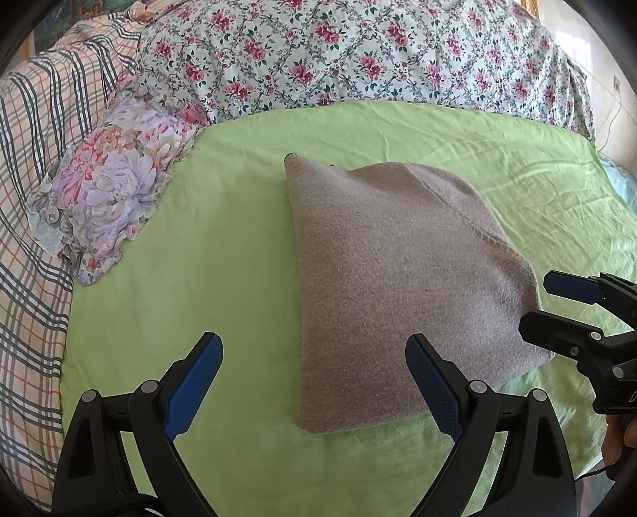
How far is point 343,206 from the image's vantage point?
230mm

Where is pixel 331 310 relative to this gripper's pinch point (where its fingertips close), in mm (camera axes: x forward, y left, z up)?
(41, -11, 4)

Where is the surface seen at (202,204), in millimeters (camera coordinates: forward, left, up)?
(349, 181, 100)

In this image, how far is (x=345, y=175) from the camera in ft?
0.960

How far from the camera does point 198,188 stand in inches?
14.62

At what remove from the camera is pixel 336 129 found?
1.338 feet

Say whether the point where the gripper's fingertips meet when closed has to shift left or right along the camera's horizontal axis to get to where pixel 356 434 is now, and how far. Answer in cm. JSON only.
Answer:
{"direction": "right", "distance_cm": 3.1}

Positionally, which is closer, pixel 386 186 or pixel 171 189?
pixel 386 186

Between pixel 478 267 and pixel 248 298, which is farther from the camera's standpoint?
pixel 248 298

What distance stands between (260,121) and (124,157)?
0.295m

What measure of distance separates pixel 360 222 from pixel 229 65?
1.513 ft

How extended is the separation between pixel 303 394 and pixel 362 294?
0.084m

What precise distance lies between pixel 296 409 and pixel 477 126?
0.606 m

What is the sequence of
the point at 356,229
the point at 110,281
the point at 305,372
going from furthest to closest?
the point at 110,281 → the point at 356,229 → the point at 305,372

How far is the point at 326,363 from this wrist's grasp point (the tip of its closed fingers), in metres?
0.040

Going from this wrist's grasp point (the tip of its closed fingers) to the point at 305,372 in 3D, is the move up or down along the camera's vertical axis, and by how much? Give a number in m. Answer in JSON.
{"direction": "down", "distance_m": 0.040}

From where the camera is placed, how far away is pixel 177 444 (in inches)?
5.94

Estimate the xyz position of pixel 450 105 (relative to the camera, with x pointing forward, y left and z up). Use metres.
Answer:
(0.428, -0.326, 0.391)

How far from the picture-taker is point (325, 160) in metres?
0.371

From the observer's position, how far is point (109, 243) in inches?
12.18

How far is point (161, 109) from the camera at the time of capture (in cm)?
41.1

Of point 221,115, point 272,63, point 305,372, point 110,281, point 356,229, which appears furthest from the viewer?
point 221,115

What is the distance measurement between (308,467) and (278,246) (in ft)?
0.763

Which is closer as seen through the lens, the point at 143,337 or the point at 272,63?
the point at 143,337

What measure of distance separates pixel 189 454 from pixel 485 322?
0.904 ft

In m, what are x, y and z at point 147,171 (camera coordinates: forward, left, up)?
(0.375, 0.338, 0.192)

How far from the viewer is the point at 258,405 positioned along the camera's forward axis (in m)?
0.177
